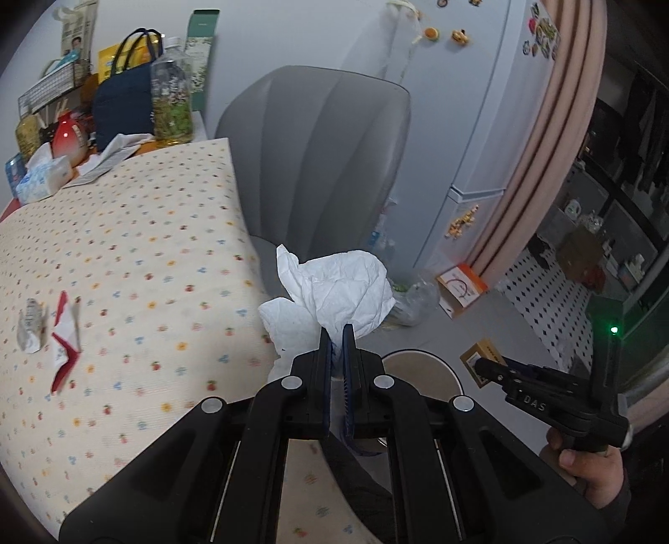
est. distance the spot at pixel (x=405, y=416) to the spot at pixel (x=427, y=163) (m) ... 0.966
spatial distance the spot at pixel (x=412, y=401) to the spot at pixel (x=143, y=249) (m) ... 0.265
the spot at pixel (x=184, y=319)–the spot at pixel (x=401, y=465) distance (m) ... 0.182
distance from camera to the spot at pixel (x=405, y=416) (m) ... 0.061
camera depth of the spot at pixel (x=401, y=465) (m) ... 0.044
